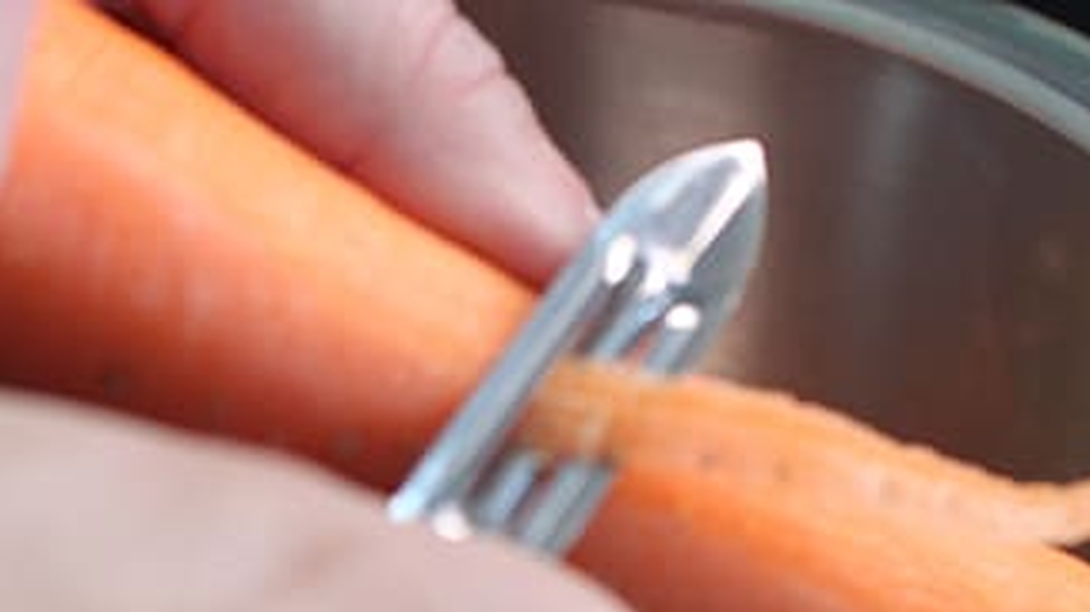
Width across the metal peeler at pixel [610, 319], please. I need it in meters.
0.016m
